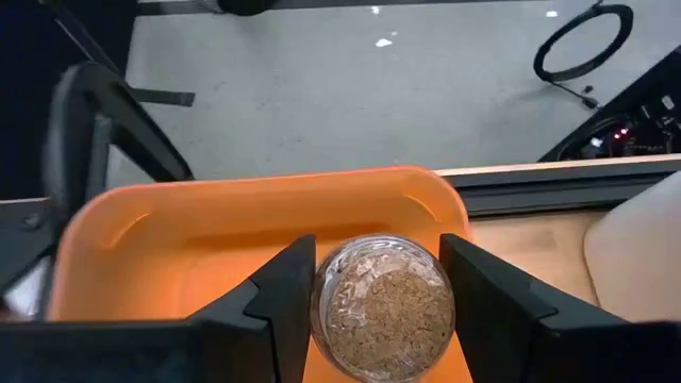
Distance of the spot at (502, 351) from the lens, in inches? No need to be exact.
3 in from the camera.
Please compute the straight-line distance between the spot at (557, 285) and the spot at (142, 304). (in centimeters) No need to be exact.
Roughly 20 cm in a straight line.
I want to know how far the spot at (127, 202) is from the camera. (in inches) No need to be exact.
I'd estimate 5 in.
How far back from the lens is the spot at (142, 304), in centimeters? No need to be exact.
15 cm, roughly.
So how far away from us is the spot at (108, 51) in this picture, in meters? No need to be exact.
The depth is 1.12 m.
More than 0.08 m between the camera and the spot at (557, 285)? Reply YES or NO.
YES
